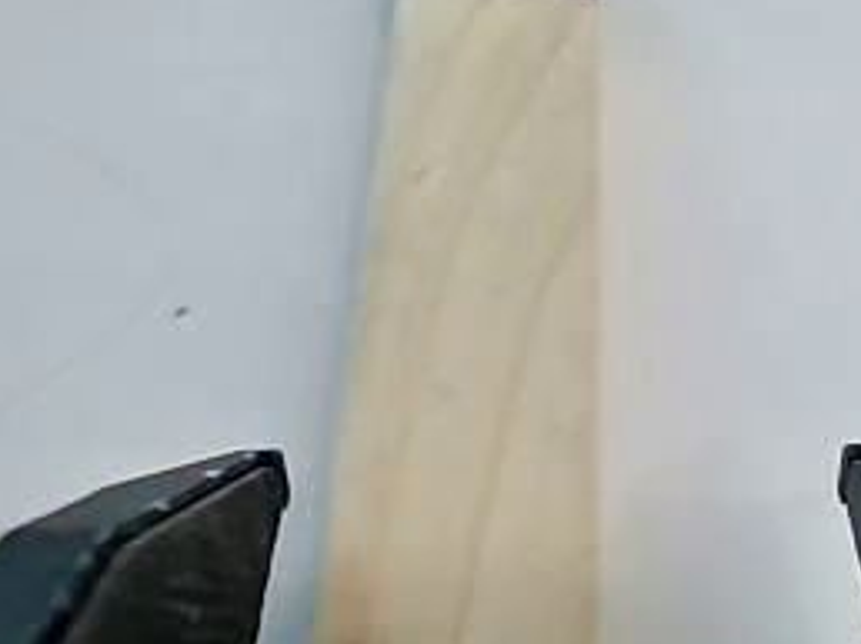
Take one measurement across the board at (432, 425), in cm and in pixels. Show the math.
True size: about 2.6 cm
Edge pixels: (342, 425), (595, 425)
Apparent size = 595 - 342 = 253 px
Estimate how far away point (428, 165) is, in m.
0.118
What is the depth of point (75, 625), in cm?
6.3
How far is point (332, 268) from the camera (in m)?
0.123
